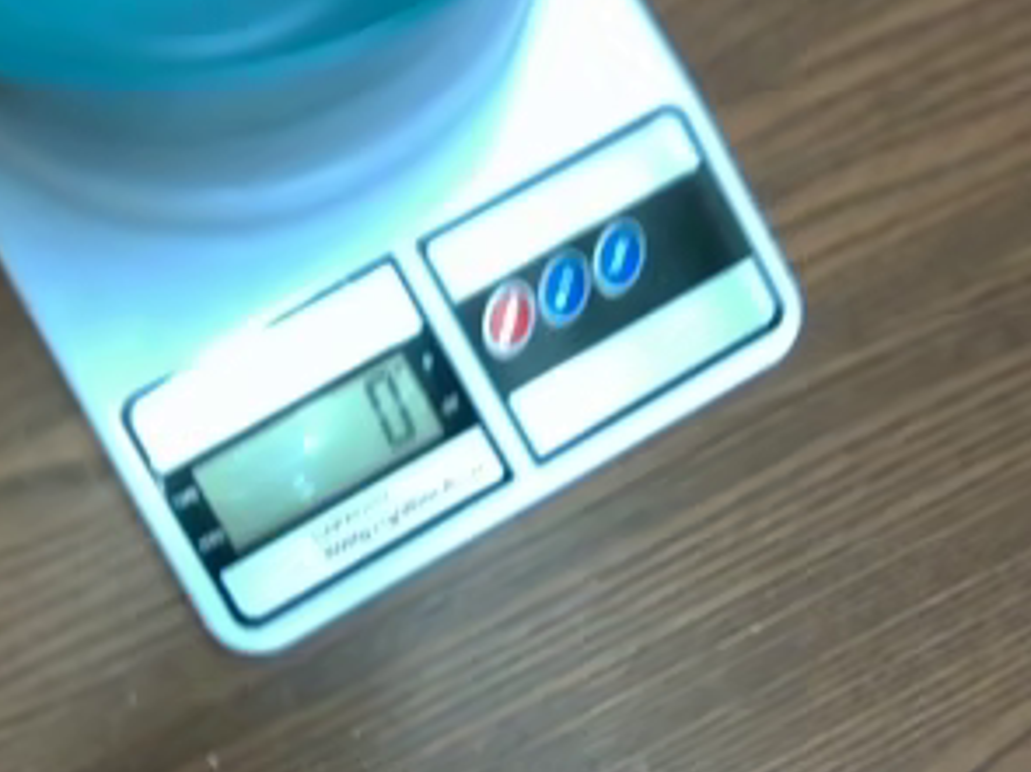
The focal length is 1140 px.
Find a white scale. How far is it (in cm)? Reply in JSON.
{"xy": [386, 302], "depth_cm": 24.4}
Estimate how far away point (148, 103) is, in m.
0.20
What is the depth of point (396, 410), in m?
0.24
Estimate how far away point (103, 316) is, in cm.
23.8
